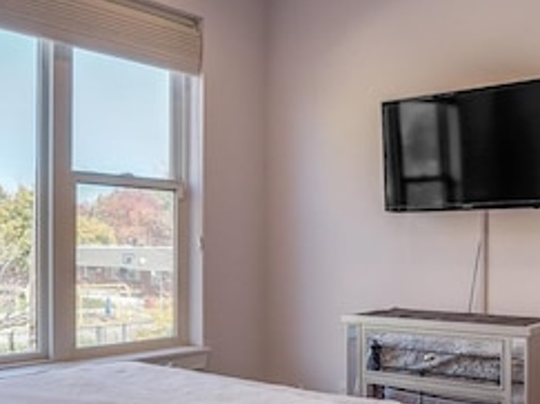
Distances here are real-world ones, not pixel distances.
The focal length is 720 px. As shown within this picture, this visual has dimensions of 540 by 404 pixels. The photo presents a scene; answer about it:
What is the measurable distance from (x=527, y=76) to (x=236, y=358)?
7.01ft

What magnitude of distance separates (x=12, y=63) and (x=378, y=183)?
1.79 meters

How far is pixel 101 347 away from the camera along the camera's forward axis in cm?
351

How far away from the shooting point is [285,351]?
405 centimetres

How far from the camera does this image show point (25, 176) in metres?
3.35

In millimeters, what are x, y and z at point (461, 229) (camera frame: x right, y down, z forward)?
(911, 133, 3317)

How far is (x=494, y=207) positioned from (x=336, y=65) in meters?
1.31

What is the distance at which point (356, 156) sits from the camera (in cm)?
377

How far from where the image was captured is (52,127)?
3.42 meters

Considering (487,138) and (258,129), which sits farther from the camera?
(258,129)

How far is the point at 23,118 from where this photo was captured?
337 cm

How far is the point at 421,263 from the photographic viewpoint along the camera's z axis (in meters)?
3.46

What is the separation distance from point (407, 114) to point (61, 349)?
1.94 meters

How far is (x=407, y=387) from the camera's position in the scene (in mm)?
3017

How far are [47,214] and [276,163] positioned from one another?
135 centimetres

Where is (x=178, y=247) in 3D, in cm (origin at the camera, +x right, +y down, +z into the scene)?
(-47, 25, 388)

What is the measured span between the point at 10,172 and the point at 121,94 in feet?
2.36

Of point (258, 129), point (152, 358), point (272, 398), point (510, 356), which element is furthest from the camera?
point (258, 129)

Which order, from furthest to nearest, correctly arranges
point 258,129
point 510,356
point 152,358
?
point 258,129
point 152,358
point 510,356

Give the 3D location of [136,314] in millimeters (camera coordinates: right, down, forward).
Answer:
(-661, 574, 3678)

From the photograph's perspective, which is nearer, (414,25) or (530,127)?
(530,127)

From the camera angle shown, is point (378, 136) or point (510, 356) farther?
point (378, 136)

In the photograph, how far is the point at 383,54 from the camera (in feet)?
12.1
